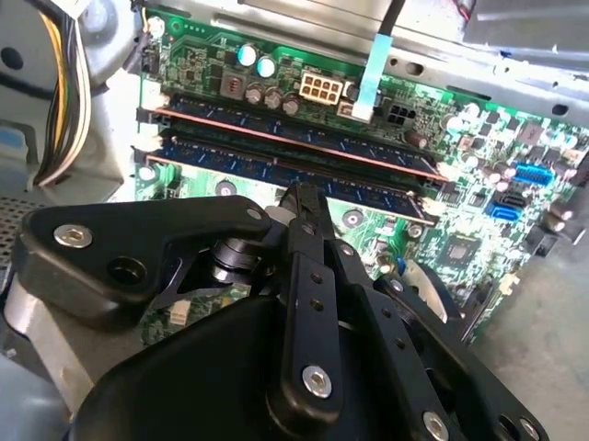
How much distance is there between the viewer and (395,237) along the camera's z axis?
0.221m

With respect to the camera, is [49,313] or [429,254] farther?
[429,254]

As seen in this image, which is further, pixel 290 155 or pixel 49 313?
pixel 290 155

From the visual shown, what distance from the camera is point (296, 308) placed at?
0.254 feet

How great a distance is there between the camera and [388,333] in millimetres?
83

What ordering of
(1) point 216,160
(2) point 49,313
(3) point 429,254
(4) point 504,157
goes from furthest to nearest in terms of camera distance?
1. (3) point 429,254
2. (4) point 504,157
3. (1) point 216,160
4. (2) point 49,313

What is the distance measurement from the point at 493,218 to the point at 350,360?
175 millimetres

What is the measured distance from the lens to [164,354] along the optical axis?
61 mm

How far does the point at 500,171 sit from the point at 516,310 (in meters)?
0.101

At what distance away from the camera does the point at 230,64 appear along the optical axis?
17.2 cm

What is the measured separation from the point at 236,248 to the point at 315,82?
101mm

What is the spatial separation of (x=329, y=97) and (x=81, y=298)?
14.1cm

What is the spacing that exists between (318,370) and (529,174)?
0.621 ft

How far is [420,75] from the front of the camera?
18.5 cm

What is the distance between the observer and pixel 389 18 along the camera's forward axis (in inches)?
6.14

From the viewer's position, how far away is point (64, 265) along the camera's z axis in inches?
2.45

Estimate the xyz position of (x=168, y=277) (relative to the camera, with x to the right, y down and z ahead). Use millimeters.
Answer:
(-31, 14, 91)

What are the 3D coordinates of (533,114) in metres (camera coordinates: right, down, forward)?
(0.125, -0.055, 0.188)

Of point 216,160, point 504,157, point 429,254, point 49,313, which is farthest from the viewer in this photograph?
point 429,254

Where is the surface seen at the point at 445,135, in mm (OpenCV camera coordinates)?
(80, -45, 191)

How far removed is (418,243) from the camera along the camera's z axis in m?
0.224

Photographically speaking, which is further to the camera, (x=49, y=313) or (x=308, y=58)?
(x=308, y=58)

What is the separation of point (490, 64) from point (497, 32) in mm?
38
